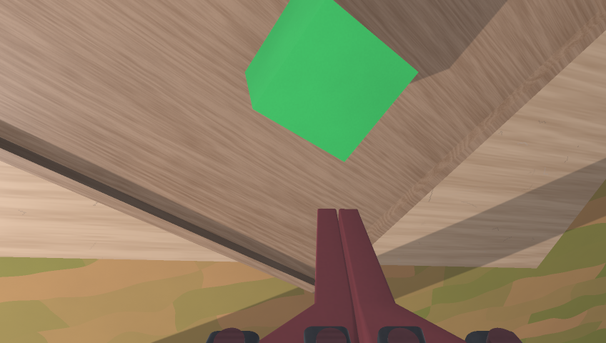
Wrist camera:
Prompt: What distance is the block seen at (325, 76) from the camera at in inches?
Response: 5.7

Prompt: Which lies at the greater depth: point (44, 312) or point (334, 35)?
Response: point (44, 312)

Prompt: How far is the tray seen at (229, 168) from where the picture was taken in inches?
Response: 8.6

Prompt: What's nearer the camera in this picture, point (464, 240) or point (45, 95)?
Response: point (45, 95)

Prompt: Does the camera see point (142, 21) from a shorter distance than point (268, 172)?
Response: Yes

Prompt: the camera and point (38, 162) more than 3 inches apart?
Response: Yes

